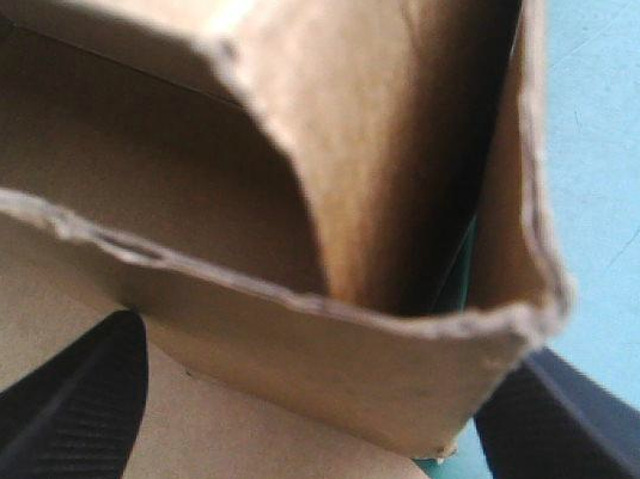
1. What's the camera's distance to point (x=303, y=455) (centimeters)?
22.0 cm
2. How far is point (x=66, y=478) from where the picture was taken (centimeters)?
8.8 cm
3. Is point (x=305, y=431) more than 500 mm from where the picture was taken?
No
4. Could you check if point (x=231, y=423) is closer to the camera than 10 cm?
No
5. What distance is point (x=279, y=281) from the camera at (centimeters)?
23.7 cm
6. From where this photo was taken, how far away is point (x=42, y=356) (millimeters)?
247 mm
